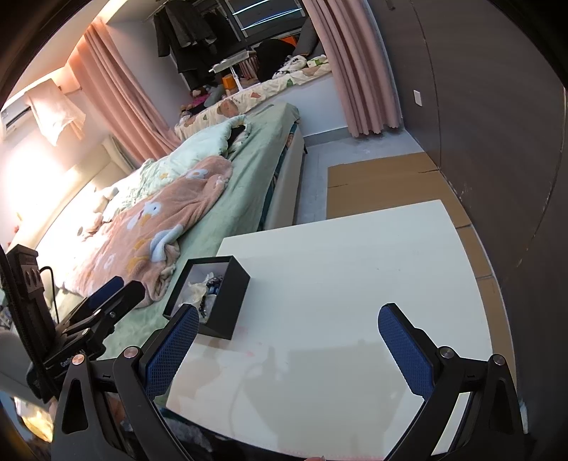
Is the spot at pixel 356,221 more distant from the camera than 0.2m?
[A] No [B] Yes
B
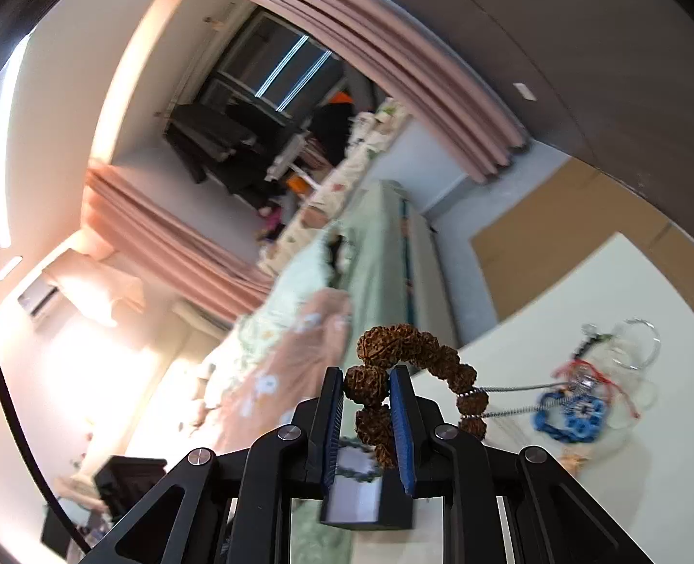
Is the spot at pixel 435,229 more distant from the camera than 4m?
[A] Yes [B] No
B
